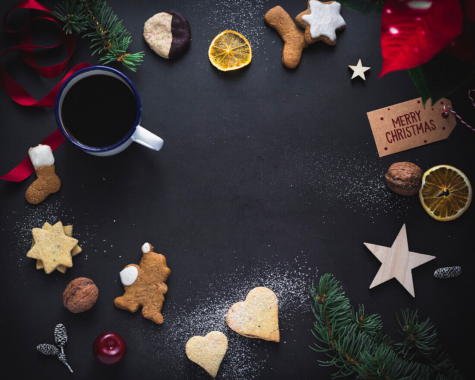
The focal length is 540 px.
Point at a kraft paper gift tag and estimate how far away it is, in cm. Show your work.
Pixel: (409, 125)
Endpoints: (373, 133), (454, 115)
Apparent size = √((454 - 373)² + (133 - 115)²) = 83 px
True size ≈ 9.1 cm
Distance from the camera = focal length × true size / apparent size = 540 × 9.1 / 83 = 59.2 cm
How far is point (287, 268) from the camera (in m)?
0.580
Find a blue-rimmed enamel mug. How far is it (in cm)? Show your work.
Pixel: (131, 133)
Endpoints: (66, 80), (159, 150)
Apparent size = √((159 - 66)² + (150 - 80)²) = 116 px
True size ≈ 11.6 cm
Distance from the camera = focal length × true size / apparent size = 540 × 11.6 / 116 = 54.0 cm
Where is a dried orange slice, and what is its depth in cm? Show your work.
Pixel: (445, 192)
Endpoints: (440, 165), (450, 220)
Apparent size = √((450 - 440)² + (220 - 165)²) = 56 px
True size ≈ 6.1 cm
Distance from the camera = focal length × true size / apparent size = 540 × 6.1 / 56 = 58.8 cm
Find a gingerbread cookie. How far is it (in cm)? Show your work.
Pixel: (145, 284)
Endpoints: (143, 316), (151, 245)
Apparent size = √((151 - 143)² + (316 - 245)²) = 71 px
True size ≈ 7.4 cm
Distance from the camera = focal length × true size / apparent size = 540 × 7.4 / 71 = 56.3 cm
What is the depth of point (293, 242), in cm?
58.2
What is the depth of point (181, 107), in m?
0.588
